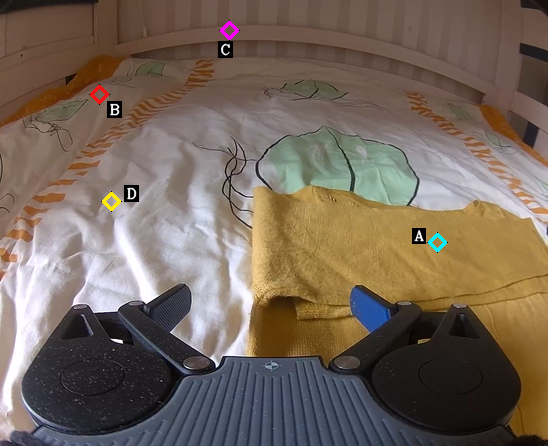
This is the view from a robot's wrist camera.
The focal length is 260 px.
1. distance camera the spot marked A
The spot marked A sits about 20.3 cm away.
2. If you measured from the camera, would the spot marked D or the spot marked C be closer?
The spot marked D is the nearer one.
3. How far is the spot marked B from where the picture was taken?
Depth: 45.5 cm.
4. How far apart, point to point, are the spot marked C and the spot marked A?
Just about 102.2 cm.
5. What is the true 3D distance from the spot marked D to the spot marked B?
Around 43.5 cm, point to point.
